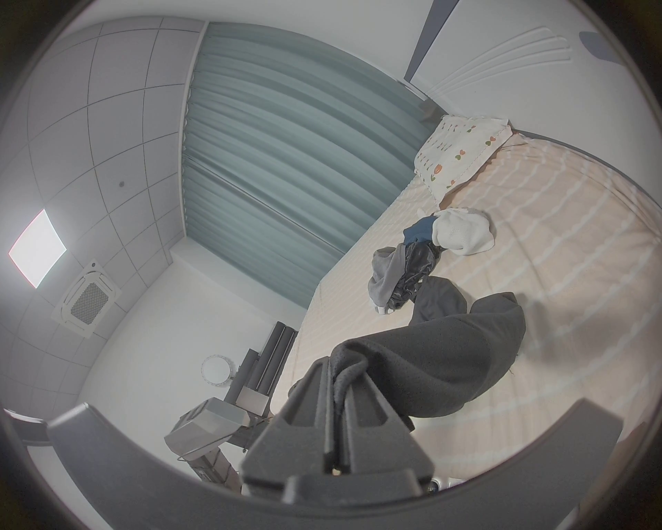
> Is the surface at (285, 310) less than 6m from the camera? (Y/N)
Y
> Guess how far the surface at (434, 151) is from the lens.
about 0.74m
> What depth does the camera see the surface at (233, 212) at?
about 2.20m
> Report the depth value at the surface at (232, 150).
about 1.62m
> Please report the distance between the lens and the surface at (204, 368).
about 2.31m
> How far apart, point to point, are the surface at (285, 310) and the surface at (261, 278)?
about 0.72m
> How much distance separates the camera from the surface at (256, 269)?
about 2.95m
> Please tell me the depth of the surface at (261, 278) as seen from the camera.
about 3.09m
